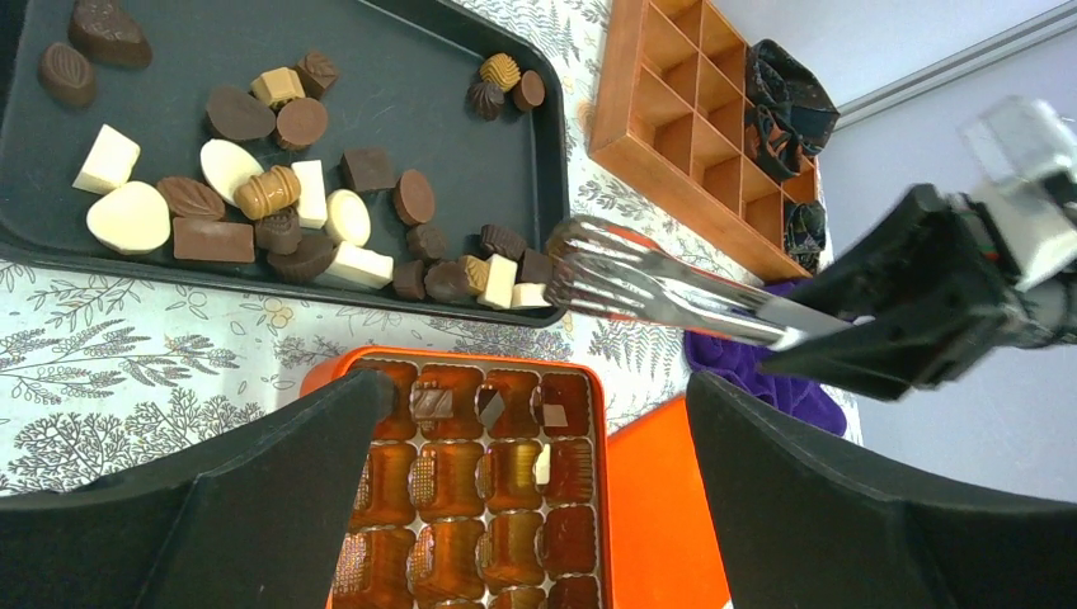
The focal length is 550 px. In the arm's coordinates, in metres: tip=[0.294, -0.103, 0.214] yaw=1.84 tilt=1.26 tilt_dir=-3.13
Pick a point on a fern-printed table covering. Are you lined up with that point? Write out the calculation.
Fern-printed table covering: at (144, 362)
Spot straight below the gripper: (306, 428)
Error right in the image ~ -0.080 m
Error up in the image ~ 0.027 m
Image right, in the arm's axes = (cos(yaw), sin(yaw)) = (cos(1.84), sin(1.84)) = (-0.266, 0.964)
Image up, in the arm's axes = (-sin(yaw), cos(yaw)) = (-0.964, -0.266)
Move = error right * image right + error up * image up = -0.080 * (-0.266, 0.964) + 0.027 * (-0.964, -0.266) = (-0.005, -0.084) m
New position = tip + move = (0.294, -0.103) + (-0.005, -0.084) = (0.289, -0.187) m
Distance to move = sqrt((-0.005)**2 + (-0.084)**2) = 0.084 m
Lined up (within 0.02 m)? 0.084 >= 0.02, so no
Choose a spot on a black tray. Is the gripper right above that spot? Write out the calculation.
Black tray: at (405, 47)
Spot straight below the gripper: (306, 428)
Error right in the image ~ 0.033 m
Error up in the image ~ 0.275 m
Image right, in the arm's axes = (cos(yaw), sin(yaw)) = (cos(1.84), sin(1.84)) = (-0.266, 0.964)
Image up, in the arm's axes = (-sin(yaw), cos(yaw)) = (-0.964, -0.266)
Move = error right * image right + error up * image up = 0.033 * (-0.266, 0.964) + 0.275 * (-0.964, -0.266) = (-0.274, -0.041) m
New position = tip + move = (0.294, -0.103) + (-0.274, -0.041) = (0.020, -0.144) m
Distance to move = sqrt((-0.274)**2 + (-0.041)**2) = 0.277 m
Lined up (within 0.02 m)? 0.277 >= 0.02, so no
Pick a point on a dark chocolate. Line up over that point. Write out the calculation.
Dark chocolate: at (65, 75)
Spot straight below the gripper: (306, 428)
Error right in the image ~ -0.134 m
Error up in the image ~ 0.155 m
Image right, in the arm's axes = (cos(yaw), sin(yaw)) = (cos(1.84), sin(1.84)) = (-0.266, 0.964)
Image up, in the arm's axes = (-sin(yaw), cos(yaw)) = (-0.964, -0.266)
Move = error right * image right + error up * image up = -0.134 * (-0.266, 0.964) + 0.155 * (-0.964, -0.266) = (-0.114, -0.170) m
New position = tip + move = (0.294, -0.103) + (-0.114, -0.170) = (0.180, -0.273) m
Distance to move = sqrt((-0.114)**2 + (-0.170)**2) = 0.205 m
Lined up before moving (within 0.02 m)? 0.205 >= 0.02, so no
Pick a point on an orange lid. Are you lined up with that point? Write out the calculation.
Orange lid: at (667, 558)
Spot straight below the gripper: (306, 428)
Error right in the image ~ 0.301 m
Error up in the image ~ -0.089 m
Image right, in the arm's axes = (cos(yaw), sin(yaw)) = (cos(1.84), sin(1.84)) = (-0.266, 0.964)
Image up, in the arm's axes = (-sin(yaw), cos(yaw)) = (-0.964, -0.266)
Move = error right * image right + error up * image up = 0.301 * (-0.266, 0.964) + (-0.089) * (-0.964, -0.266) = (0.006, 0.314) m
New position = tip + move = (0.294, -0.103) + (0.006, 0.314) = (0.300, 0.211) m
Distance to move = sqrt(0.006**2 + 0.314**2) = 0.314 m
Lined up (within 0.02 m)? 0.314 >= 0.02, so no
